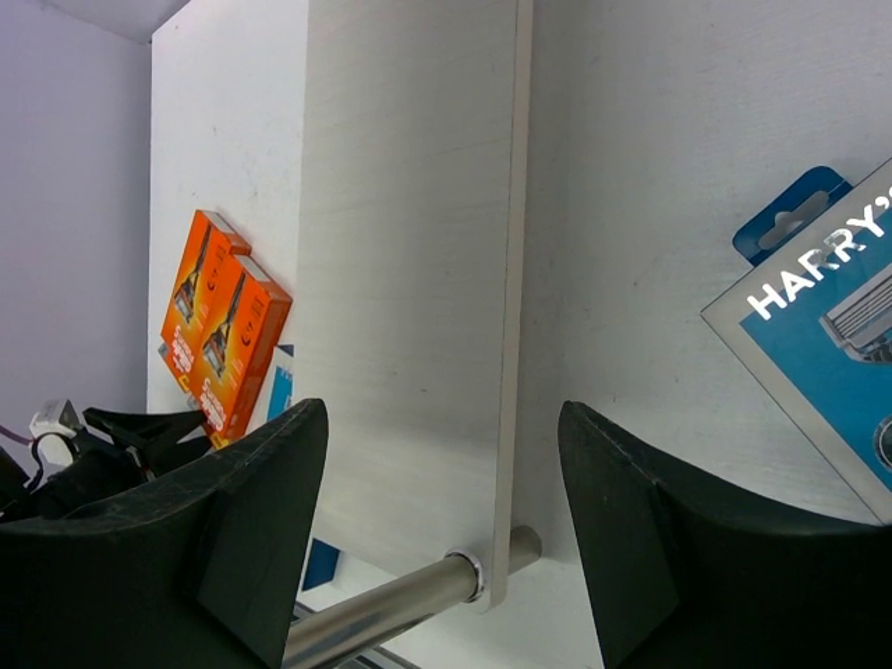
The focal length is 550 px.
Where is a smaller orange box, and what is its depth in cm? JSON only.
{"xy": [248, 310], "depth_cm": 55.3}
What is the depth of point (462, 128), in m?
0.322
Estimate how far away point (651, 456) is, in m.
0.098
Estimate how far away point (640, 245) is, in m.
0.315
